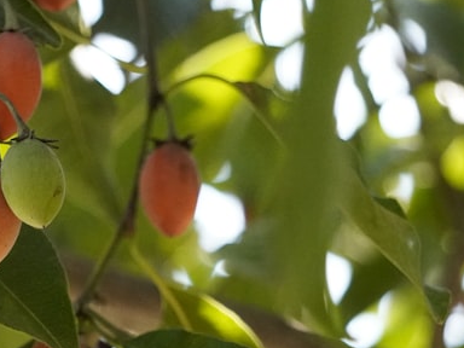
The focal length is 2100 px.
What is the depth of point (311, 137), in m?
0.43
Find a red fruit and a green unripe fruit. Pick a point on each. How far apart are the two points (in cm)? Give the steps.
Red fruit: at (12, 77), depth: about 69.4 cm
Green unripe fruit: at (33, 181), depth: about 64.8 cm
Gap in the image plane: about 4.0 cm
Depth gap = 69.4 - 64.8 = 4.6 cm
Total distance = sqrt(gap in the image plane^2 + depth gap^2) = sqrt(4.0^2 + 4.6^2) = 6.1 cm
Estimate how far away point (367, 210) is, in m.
0.71
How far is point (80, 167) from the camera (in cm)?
92.2
